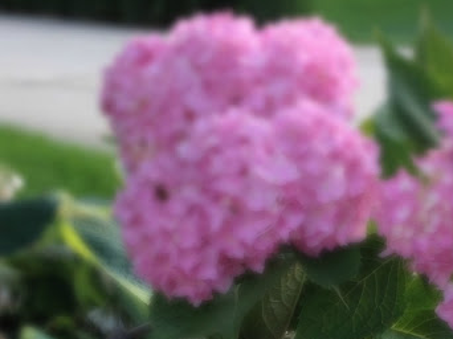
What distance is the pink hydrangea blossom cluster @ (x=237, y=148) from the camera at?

1.17m

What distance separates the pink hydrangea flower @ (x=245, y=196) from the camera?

1.17m

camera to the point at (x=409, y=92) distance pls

1.22m

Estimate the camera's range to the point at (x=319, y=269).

1.24m

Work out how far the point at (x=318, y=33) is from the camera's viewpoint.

1.22m

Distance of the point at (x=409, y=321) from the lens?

1.35m

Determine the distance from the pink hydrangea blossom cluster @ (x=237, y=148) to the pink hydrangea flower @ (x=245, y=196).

0.03m

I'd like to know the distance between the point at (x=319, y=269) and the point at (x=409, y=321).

0.13m

